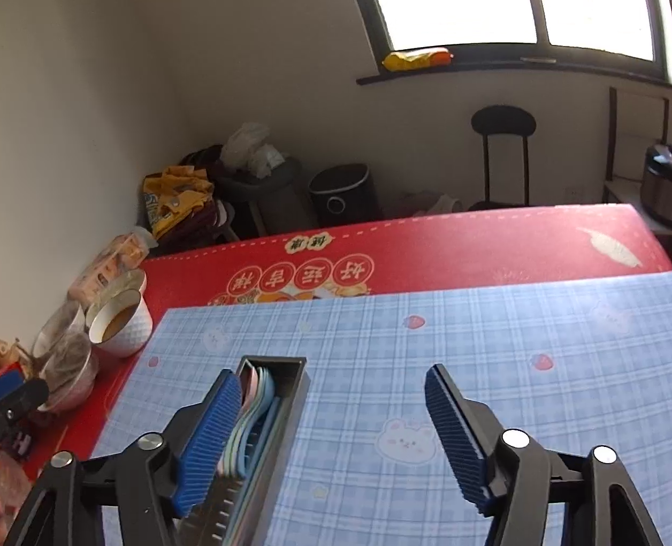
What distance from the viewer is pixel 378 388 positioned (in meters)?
0.374

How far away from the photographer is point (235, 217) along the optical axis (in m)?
1.154

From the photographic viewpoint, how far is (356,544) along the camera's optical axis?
23.7 cm

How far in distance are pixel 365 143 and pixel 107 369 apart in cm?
114.0

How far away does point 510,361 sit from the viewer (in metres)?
0.345

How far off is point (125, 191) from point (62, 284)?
0.400 metres

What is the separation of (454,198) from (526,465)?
1351 mm

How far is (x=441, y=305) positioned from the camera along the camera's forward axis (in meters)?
0.443

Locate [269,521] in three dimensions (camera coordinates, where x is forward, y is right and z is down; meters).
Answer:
(0.268, -0.069, 0.258)

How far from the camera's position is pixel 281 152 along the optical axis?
1305 millimetres

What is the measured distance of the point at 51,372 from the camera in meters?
0.467

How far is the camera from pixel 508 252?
18.99 inches

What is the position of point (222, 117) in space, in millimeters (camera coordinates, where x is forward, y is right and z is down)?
(1243, -478, -670)

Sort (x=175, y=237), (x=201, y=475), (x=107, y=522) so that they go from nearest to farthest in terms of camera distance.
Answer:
1. (x=201, y=475)
2. (x=107, y=522)
3. (x=175, y=237)

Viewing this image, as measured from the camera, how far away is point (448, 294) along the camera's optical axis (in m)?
0.455

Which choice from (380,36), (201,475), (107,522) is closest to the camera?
(201,475)

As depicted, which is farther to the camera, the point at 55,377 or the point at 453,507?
the point at 55,377

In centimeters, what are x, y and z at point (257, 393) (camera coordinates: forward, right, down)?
(37.6, -9.6, 14.6)

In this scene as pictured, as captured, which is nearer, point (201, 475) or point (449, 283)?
point (201, 475)

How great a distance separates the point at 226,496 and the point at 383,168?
4.017ft

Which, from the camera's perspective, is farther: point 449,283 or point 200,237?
point 200,237

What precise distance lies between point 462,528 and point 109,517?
0.462m

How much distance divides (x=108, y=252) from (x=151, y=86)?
76.0 cm
